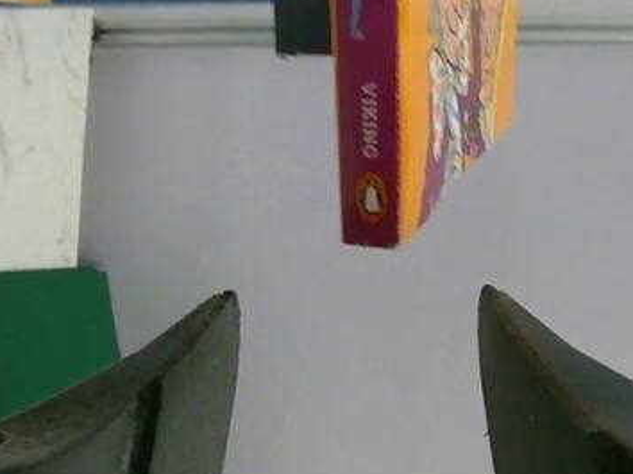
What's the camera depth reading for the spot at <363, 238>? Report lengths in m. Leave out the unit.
0.132
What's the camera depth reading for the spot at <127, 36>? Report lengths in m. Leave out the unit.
0.944
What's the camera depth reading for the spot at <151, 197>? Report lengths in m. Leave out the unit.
0.944
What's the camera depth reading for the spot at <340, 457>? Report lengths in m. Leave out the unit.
0.886
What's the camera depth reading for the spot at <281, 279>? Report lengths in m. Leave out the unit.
0.910
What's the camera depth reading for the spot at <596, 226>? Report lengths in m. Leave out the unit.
0.839
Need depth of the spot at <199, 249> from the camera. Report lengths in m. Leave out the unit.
0.931
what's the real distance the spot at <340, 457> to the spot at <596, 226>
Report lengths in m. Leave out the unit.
0.428
